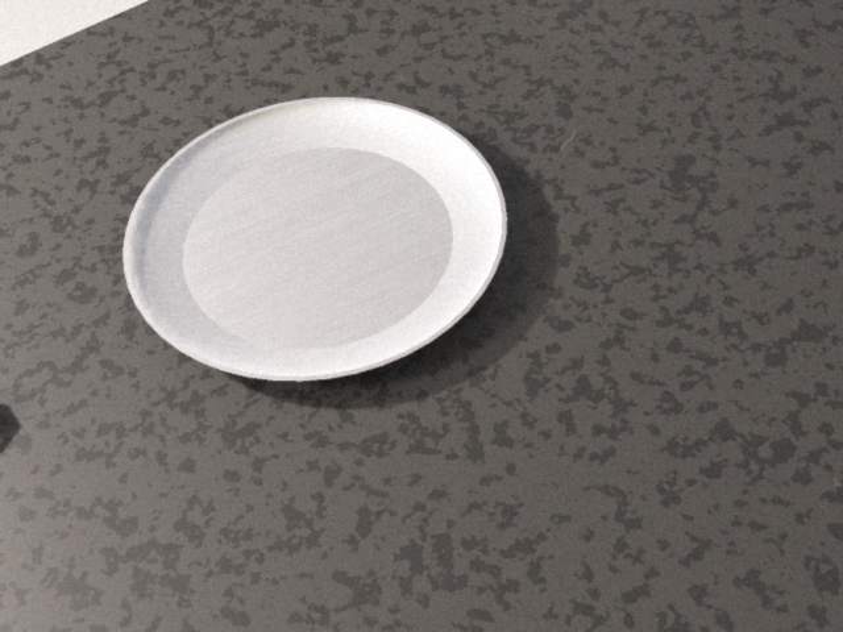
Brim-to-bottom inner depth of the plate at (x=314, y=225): 0.009 m
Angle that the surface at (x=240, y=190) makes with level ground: 0°
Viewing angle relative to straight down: 39°
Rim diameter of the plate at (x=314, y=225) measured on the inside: 0.137 m
